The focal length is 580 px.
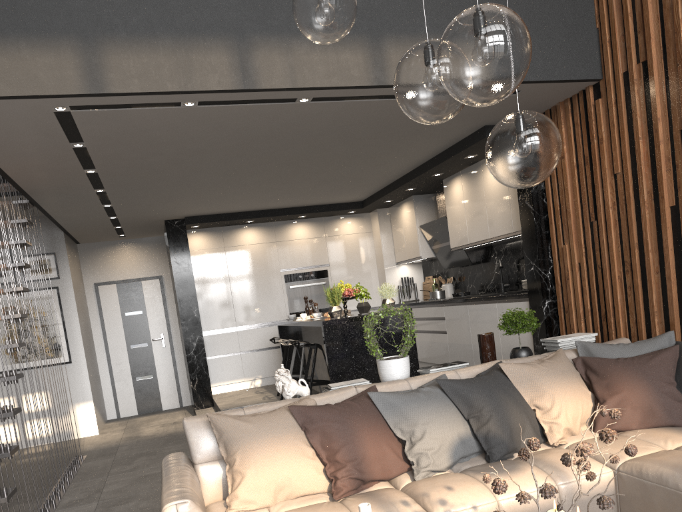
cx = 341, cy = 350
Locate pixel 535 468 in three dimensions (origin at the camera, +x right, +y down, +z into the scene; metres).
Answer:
(0.95, 0.57, 2.85)

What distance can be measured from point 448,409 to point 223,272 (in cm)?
565

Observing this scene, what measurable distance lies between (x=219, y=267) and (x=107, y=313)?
198 centimetres

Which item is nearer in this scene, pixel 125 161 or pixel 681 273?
pixel 681 273

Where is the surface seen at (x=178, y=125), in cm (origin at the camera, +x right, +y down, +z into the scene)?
(-110, -154, 397)

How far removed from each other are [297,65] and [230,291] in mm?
4871

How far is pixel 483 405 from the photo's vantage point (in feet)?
10.4

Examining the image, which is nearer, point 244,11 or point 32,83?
point 32,83

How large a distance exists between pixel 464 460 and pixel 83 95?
9.55 ft

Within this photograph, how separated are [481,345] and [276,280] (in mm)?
4883

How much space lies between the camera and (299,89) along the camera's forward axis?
3.62m

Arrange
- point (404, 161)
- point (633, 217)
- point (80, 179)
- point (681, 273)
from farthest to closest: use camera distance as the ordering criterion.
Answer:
point (404, 161), point (80, 179), point (633, 217), point (681, 273)

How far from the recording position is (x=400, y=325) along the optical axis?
5.56 meters

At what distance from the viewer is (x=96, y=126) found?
149 inches

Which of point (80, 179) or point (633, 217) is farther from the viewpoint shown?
point (80, 179)

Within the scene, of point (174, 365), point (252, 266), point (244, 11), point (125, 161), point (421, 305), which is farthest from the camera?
point (174, 365)

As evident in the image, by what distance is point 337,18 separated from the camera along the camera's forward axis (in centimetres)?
162

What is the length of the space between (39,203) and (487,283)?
4944 millimetres

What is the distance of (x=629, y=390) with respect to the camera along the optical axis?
10.7 feet

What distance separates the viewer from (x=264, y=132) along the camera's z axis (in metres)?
4.40

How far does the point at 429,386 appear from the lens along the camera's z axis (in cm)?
331

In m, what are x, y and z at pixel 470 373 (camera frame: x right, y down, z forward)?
(0.79, 0.13, 3.54)

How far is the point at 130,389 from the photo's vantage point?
885 cm
